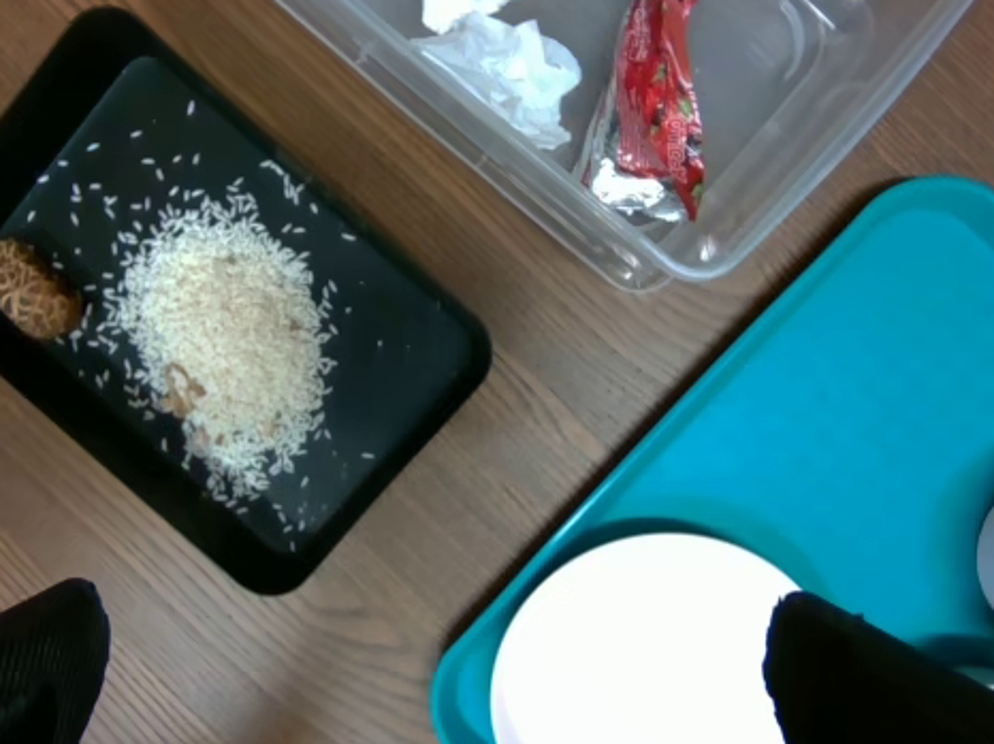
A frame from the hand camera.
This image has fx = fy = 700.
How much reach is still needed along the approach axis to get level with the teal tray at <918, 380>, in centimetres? Around 26.0cm.
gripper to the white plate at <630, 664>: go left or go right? Right.
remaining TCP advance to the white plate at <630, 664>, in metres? Around 0.207m.
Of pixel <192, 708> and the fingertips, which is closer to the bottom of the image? Pixel <192, 708>.
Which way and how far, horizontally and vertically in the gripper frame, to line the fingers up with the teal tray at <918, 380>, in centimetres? Right 25.7cm, then down 9.2cm.
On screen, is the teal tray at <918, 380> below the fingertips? No.
